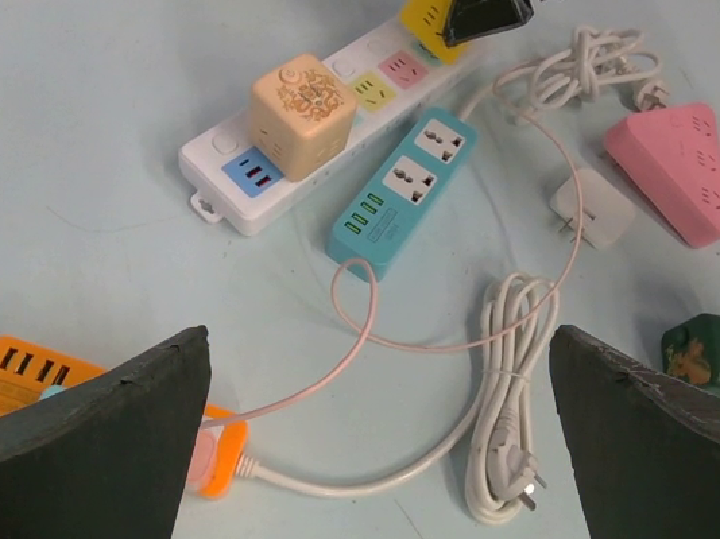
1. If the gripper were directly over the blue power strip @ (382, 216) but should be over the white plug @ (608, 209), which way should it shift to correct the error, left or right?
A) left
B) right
B)
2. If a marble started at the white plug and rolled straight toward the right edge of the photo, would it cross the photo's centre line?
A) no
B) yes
A)
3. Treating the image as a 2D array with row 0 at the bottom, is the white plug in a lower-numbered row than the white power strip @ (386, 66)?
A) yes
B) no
A)
